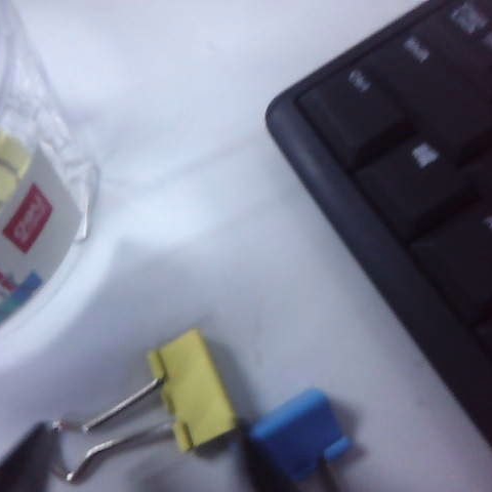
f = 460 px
**In a mirror-image copy of the picture, is the blue clip at x=298, y=433 farther right than the yellow clip at x=193, y=390?**
no

**If the blue clip at x=298, y=433 were pushed directly away from the yellow clip at x=193, y=390, would it move to the left or right in the image?**
right

